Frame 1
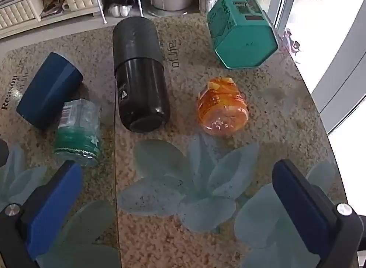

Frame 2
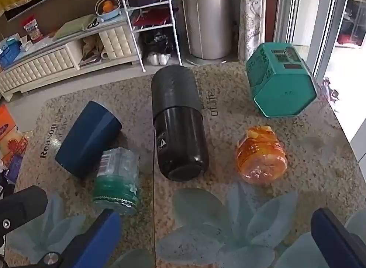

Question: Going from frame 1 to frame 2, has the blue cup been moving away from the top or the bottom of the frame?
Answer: The top.

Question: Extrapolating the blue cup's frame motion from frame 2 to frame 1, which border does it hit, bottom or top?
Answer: Top.

